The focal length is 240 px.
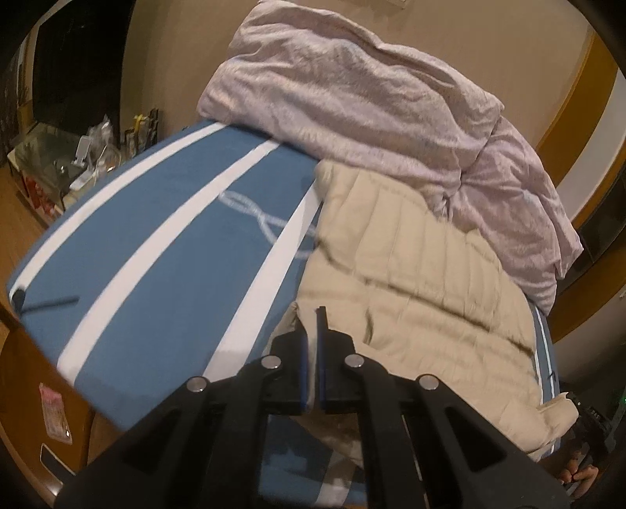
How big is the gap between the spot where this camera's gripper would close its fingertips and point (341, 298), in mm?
114

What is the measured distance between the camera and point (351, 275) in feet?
0.871

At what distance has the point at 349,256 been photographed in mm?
276

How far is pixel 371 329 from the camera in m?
0.226

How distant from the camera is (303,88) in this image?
1.316 ft

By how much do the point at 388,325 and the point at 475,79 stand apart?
593 millimetres

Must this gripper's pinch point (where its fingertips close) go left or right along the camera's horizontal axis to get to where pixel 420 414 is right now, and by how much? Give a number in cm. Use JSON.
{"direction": "right", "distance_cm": 3.4}

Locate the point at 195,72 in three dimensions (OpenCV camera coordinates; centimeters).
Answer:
(-36.6, -57.6, 52.6)

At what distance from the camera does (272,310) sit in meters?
0.232

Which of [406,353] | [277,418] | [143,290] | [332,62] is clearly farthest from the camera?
[332,62]

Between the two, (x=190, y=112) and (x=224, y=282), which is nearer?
(x=224, y=282)

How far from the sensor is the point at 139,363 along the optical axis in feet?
0.487

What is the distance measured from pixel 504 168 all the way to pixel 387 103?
31.4 centimetres

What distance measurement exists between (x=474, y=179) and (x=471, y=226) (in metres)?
0.115

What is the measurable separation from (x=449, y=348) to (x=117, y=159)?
3.252 ft

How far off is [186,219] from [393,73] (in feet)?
1.504

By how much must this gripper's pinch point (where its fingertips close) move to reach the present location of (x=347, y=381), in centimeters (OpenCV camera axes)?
(1.2, 0.8, -5.8)

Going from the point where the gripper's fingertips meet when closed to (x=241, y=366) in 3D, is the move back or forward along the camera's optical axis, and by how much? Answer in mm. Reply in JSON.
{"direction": "forward", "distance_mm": 56}

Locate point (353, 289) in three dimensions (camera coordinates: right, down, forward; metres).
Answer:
(0.044, 0.036, 0.252)

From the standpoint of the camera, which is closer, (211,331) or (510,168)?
(211,331)

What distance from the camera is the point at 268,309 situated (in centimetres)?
23.1

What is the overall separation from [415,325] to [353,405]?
216 millimetres

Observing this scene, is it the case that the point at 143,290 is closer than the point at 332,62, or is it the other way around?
the point at 143,290

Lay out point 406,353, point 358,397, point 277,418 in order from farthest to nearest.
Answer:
point 406,353 → point 277,418 → point 358,397

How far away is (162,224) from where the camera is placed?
0.794 ft

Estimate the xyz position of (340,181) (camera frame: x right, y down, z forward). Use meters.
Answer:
(0.039, -0.103, 0.322)

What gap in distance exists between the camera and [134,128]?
1.879ft
